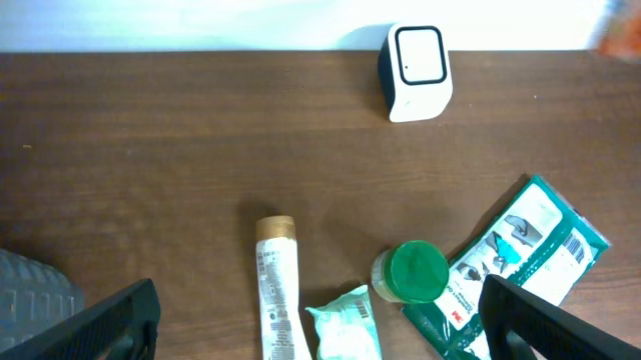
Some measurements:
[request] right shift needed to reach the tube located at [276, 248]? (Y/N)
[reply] N.
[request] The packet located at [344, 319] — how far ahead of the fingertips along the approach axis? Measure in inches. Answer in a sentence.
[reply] For the fingertips to be even with the packet located at [344, 319], the arm must advance 7.5 inches.
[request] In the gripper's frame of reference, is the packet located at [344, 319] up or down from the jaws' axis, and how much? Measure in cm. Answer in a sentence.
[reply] The up/down move of the end effector in its own frame that lines it up with the packet located at [344, 319] is 23.0 centimeters down.
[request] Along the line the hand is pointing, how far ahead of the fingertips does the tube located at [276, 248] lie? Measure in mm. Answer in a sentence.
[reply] Along the gripper's pointing direction, the tube located at [276, 248] lies ahead of the fingertips by 231 millimeters.
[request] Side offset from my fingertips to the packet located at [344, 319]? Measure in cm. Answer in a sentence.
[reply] With respect to the gripper tips, the lateral displacement of the packet located at [344, 319] is 2.5 centimeters right.
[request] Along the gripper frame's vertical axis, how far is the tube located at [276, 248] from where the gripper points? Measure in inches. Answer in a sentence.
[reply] For the arm to point straight at the tube located at [276, 248], its up/down shift in the tool frame is 6.4 inches down.
